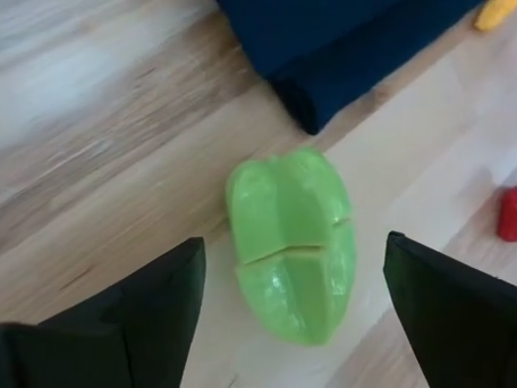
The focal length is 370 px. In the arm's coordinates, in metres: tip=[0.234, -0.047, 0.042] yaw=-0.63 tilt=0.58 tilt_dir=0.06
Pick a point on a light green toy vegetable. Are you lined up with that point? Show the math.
Light green toy vegetable: at (291, 246)
Going straight down, the gripper lands at: (259, 242)
Gap right in the picture ≈ 0.011 m
Gap up in the picture ≈ -0.002 m
Picture right, in the arm's axes = (cos(yaw), sin(yaw)) = (cos(-0.63), sin(-0.63)) = (0.808, -0.589)
Picture up, in the arm's axes = (-sin(yaw), cos(yaw)) = (0.589, 0.808)
Move = gap right · picture right + gap up · picture up = 0.011 · (0.808, -0.589) + (-0.002) · (0.589, 0.808) = (0.008, -0.008) m
Goal = tip + move = (0.234, -0.047) + (0.008, -0.008) = (0.242, -0.055) m
Length of the move = √(0.008² + (-0.008)²) = 0.011 m
Lined up (within 0.02 m)? 0.011 < 0.02, so yes
